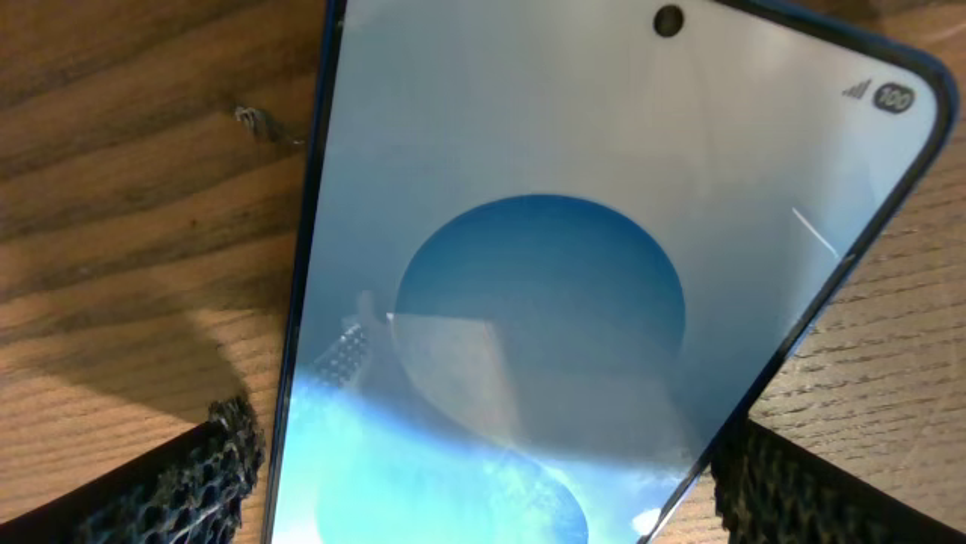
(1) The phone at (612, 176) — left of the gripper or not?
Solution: No.
